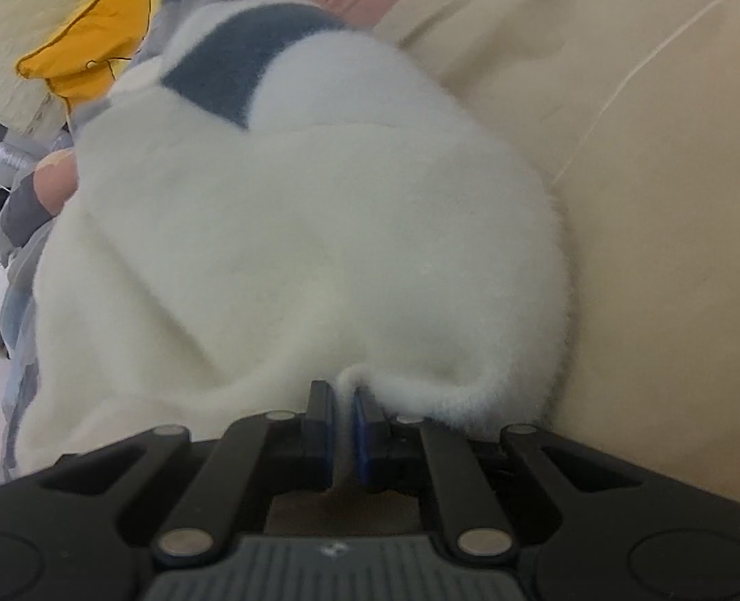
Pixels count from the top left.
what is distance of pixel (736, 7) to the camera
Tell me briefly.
From the viewpoint of this photo, pixel (736, 7) is 11.0cm away.
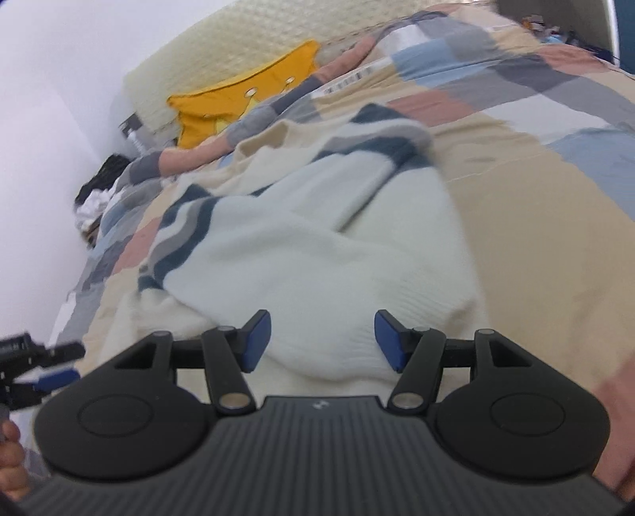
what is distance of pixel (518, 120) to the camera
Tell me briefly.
From the viewpoint of this photo, pixel (518, 120) is 35.2cm away.
